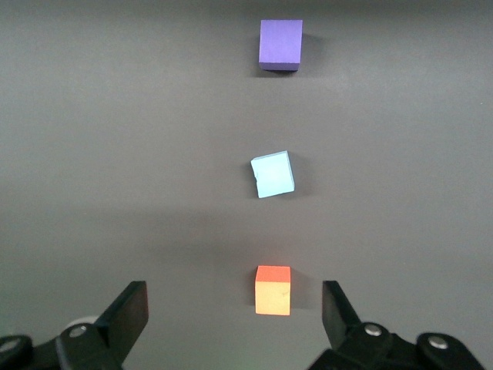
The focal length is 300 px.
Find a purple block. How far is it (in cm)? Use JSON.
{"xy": [280, 54], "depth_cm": 44.0}
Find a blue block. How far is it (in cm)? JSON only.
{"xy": [273, 173], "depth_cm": 46.2}
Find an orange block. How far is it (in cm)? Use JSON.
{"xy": [273, 279], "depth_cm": 51.9}
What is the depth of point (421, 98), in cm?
48.0
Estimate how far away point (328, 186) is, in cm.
52.5
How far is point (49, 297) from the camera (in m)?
0.64
